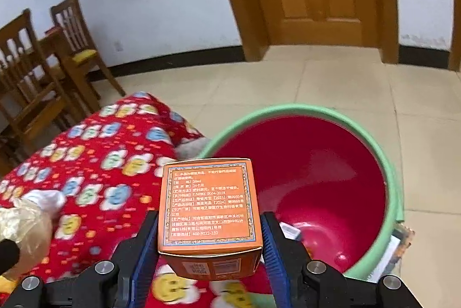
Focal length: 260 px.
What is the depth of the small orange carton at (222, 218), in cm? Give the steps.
Physical size ~ 4.5 cm
Edges: (158, 221), (260, 217)
Size in the image = sqrt((260 - 158)**2 + (221 - 217)**2) = 102 px
Depth = focal length * physical size / size in the image = 260 * 4.5 / 102 = 11.5 cm
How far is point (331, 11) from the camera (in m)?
1.353
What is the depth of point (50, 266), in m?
0.227
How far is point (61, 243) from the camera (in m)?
0.247
